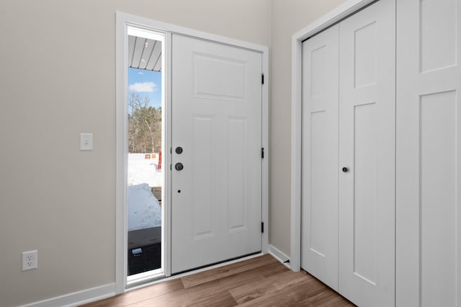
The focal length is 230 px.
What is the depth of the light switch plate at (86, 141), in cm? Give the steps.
Endpoints: (86, 133), (86, 150)
Real size ≈ 12.6 cm
Size in pixels = 150 - 133 = 17 px
Depth = focal length × real size / size in pixels = 230 × 12.6 / 17 = 170.5 cm
